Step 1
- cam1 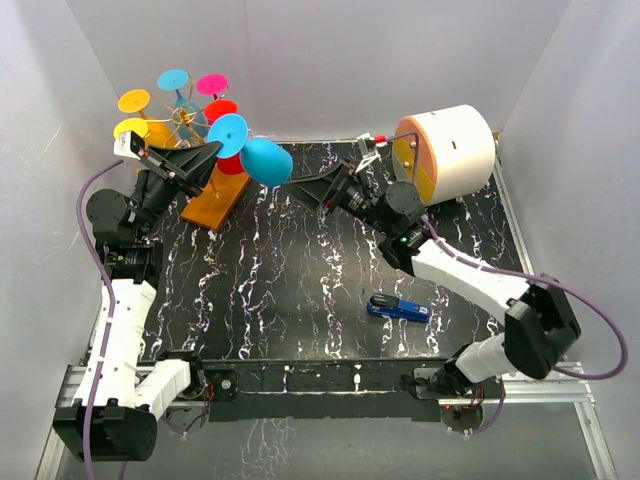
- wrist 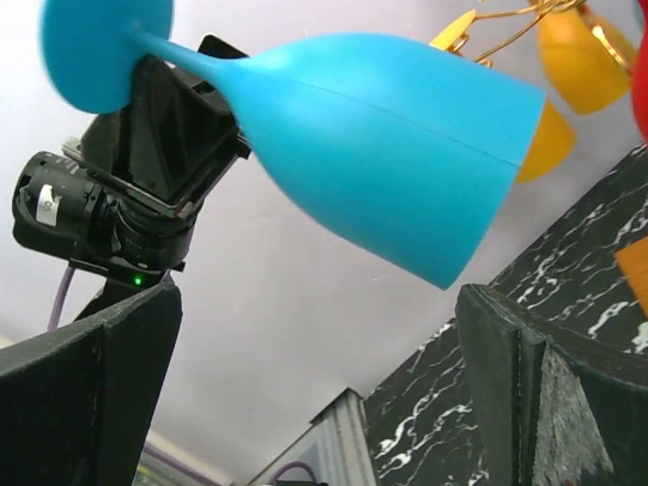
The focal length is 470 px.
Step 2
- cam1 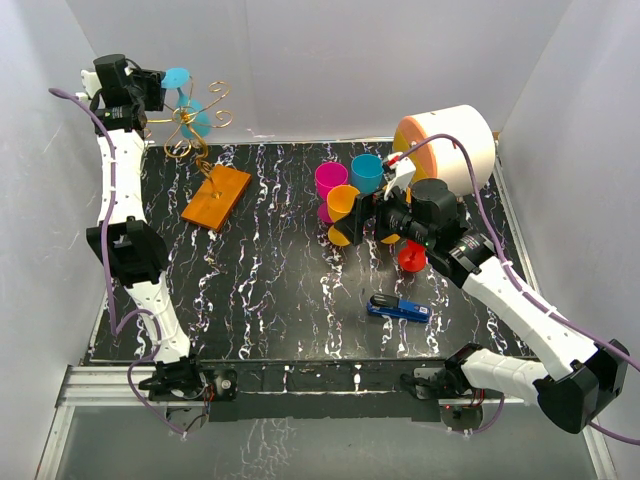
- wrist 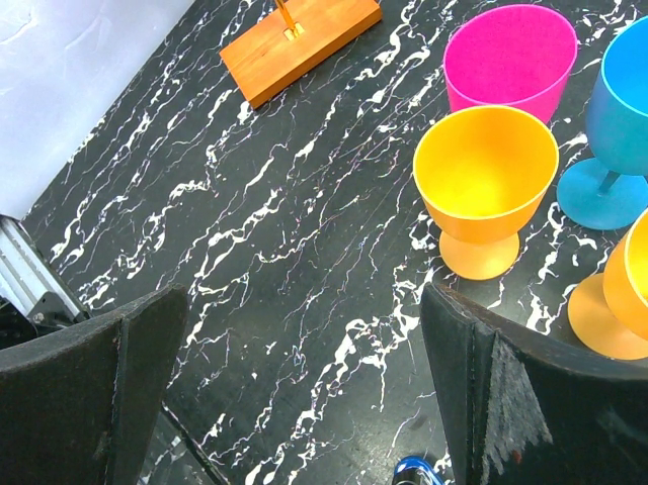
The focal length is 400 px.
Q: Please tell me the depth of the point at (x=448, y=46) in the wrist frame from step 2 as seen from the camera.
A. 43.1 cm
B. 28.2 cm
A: B
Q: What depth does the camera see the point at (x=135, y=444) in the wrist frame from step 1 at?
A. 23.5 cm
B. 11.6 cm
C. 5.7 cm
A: B
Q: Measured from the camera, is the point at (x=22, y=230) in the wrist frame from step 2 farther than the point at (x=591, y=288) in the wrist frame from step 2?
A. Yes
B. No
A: A
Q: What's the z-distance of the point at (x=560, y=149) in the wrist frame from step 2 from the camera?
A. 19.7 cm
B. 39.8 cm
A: B
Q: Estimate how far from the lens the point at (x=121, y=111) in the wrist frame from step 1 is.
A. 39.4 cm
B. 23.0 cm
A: B
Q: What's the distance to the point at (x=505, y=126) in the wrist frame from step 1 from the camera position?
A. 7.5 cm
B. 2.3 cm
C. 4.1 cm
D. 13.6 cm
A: D
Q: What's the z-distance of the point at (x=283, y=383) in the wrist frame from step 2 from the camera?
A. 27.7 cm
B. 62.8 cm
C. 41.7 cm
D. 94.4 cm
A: C
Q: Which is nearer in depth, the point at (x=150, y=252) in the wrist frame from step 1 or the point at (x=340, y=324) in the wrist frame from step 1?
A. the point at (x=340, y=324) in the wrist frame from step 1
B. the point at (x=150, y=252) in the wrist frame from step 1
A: B
